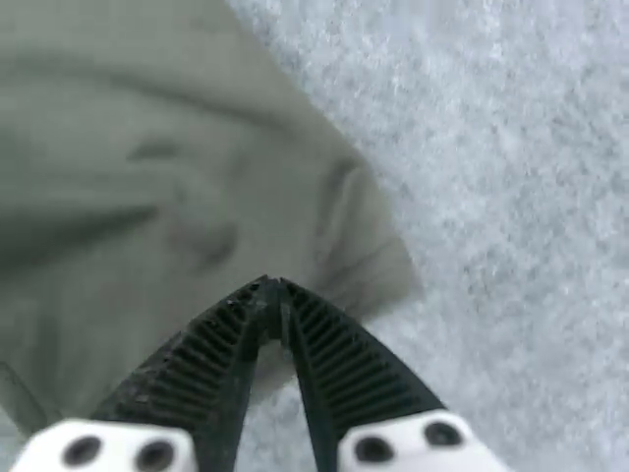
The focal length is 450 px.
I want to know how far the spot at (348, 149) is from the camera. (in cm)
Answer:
That's 17.0 cm.
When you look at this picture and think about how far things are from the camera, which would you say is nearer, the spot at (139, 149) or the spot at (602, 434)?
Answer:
The spot at (139, 149), it seems.
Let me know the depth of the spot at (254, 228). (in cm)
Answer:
The depth is 17.3 cm.
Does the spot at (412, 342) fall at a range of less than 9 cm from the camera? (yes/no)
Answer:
no
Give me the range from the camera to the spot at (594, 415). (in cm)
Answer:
Approximately 22.7 cm.
